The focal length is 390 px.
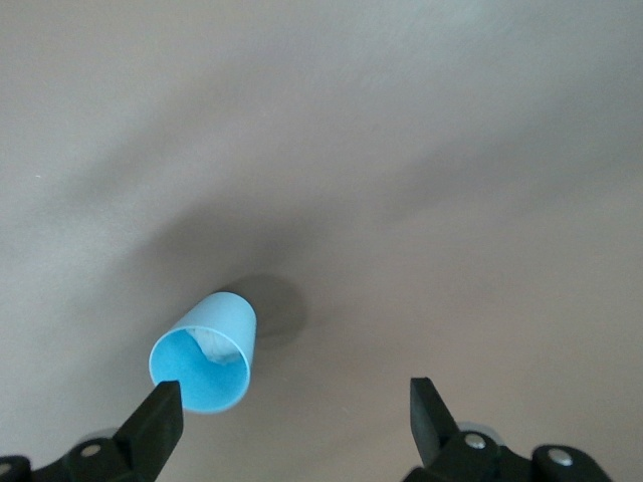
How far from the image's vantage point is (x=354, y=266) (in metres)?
0.344

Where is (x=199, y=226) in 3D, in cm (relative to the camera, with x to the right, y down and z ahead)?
(-10.8, -1.4, 33.6)

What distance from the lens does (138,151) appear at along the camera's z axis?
12.56 inches

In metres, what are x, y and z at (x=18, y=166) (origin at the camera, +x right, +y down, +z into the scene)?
(-0.257, -0.064, 0.324)

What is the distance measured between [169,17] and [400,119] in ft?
0.624

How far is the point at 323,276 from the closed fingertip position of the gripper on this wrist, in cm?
18.7

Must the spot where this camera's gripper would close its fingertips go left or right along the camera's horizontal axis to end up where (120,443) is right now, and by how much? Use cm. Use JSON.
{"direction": "left", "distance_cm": 4.8}

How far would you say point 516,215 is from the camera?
325mm

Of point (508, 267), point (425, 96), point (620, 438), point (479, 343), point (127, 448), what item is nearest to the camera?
point (127, 448)

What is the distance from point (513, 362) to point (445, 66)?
0.274 meters

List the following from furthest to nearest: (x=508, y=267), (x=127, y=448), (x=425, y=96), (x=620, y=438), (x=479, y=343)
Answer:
(x=620, y=438)
(x=479, y=343)
(x=508, y=267)
(x=425, y=96)
(x=127, y=448)

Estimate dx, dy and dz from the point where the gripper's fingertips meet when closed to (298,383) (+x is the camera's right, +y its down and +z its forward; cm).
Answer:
(-1.4, 7.9, 22.0)

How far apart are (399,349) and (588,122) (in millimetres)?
248

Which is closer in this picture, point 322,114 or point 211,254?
point 322,114

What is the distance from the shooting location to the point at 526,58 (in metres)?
0.288

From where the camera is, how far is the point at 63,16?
0.289m

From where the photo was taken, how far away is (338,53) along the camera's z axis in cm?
29.1

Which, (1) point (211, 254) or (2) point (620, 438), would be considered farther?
(2) point (620, 438)

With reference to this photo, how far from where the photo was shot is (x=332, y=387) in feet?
1.262

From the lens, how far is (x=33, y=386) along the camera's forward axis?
39.0 cm

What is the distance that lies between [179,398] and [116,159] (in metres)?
0.247

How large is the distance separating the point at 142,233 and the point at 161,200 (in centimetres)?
3.7

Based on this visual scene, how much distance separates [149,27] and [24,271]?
0.799 ft

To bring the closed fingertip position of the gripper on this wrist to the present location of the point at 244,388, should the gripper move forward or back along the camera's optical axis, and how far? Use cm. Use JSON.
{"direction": "forward", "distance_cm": 11.9}

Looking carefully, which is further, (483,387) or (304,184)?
(483,387)

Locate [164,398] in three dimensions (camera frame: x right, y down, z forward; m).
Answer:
(-0.055, 0.054, 0.134)

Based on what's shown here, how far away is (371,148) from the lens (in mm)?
312
